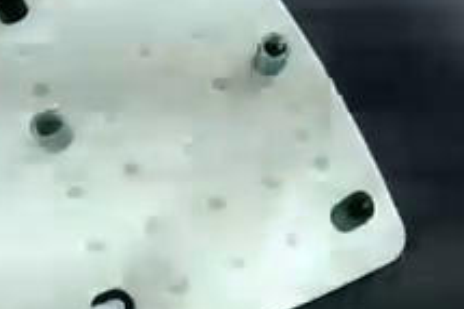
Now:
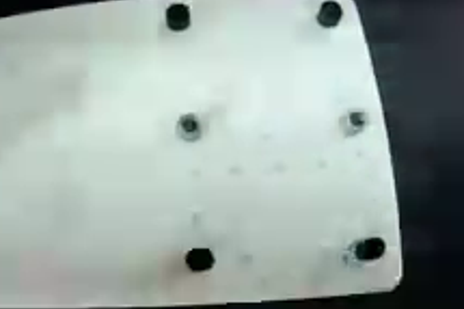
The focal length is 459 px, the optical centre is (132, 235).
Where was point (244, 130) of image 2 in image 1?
[127, 113]
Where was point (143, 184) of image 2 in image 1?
[13, 226]
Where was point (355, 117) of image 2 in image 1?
[270, 46]
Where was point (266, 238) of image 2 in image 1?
[202, 246]
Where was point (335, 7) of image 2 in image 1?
out of view
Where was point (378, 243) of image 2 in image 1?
[361, 198]
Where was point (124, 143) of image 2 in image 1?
out of view
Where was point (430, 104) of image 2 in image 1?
[358, 13]
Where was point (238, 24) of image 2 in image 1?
out of view
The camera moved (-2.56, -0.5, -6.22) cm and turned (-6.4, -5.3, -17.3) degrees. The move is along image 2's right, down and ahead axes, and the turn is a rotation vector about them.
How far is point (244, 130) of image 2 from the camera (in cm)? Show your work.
In image 1: (127, 113)
Lens distortion: too large to triangulate
Estimated depth ≈ 20.7 cm
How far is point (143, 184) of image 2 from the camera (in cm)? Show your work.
In image 1: (13, 226)
Lens distortion: small
With the camera's turn undone = (13, 226) rotated by (6.4, 5.3, 17.3) degrees = (71, 147)
Parallax in x = 71 - 143 = -72 px
Pixels from centre = 71 - 132 = -61 px
Depth = (focal length × move right - pixels from centre × move ahead) / parallax = (459 × (-2.56) - (-61) × (-6.22)) / (-72) = (-1175.04 - 379.42) / (-72) = -1554.46 / (-72) = 21.6 cm
